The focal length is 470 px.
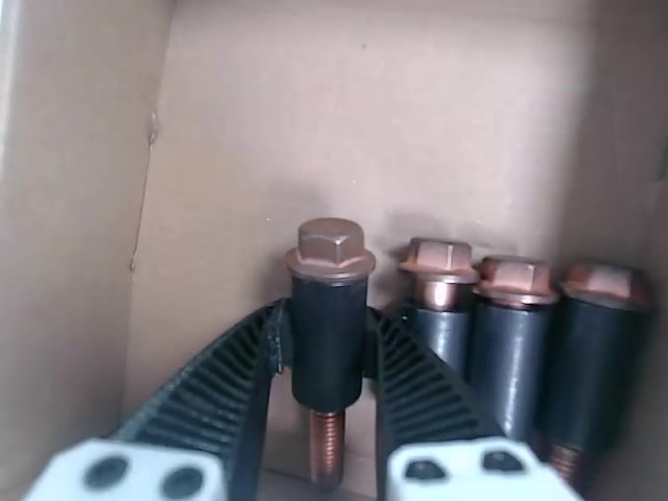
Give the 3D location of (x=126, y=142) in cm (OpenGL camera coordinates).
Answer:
(-6.5, 3.3, -14.2)

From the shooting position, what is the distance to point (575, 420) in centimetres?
11.0

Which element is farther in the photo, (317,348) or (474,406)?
(317,348)

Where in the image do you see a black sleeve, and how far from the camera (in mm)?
(327,360), 121 mm

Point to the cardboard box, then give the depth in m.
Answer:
[85, 209], 0.131 m

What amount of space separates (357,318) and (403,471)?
48 mm

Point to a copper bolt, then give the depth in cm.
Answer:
(329,247), 11.3 cm

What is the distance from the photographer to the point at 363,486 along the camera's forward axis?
0.146m

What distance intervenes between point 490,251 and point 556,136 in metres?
0.035

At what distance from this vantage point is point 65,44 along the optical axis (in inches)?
4.50

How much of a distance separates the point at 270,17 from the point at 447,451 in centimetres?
12.8

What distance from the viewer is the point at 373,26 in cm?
13.6

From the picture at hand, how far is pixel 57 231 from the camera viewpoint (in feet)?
0.403

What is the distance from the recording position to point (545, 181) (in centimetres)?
12.8

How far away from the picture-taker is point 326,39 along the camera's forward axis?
0.139 m

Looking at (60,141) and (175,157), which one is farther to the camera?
(175,157)

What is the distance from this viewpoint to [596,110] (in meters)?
0.124

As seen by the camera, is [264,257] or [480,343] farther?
[264,257]

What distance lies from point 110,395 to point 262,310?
0.231ft

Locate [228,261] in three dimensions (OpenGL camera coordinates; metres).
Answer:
(-0.037, -0.003, -0.149)
